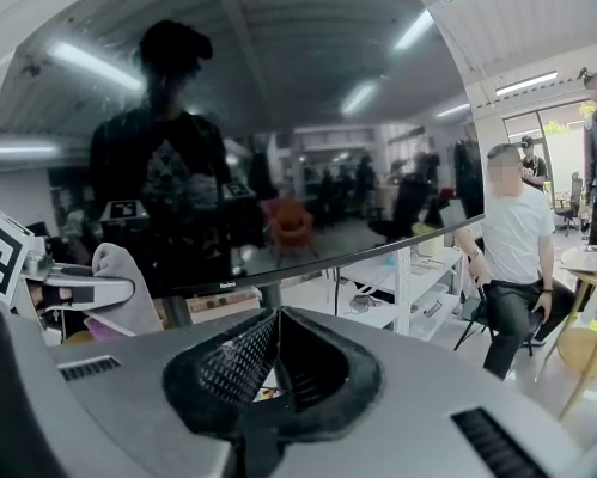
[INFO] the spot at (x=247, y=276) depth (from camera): 23.9 cm.
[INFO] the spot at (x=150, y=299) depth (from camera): 18.2 cm.
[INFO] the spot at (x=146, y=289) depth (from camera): 18.0 cm.
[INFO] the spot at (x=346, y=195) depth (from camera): 25.7 cm.
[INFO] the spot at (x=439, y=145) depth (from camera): 30.1 cm.
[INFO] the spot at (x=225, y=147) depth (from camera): 20.2 cm.
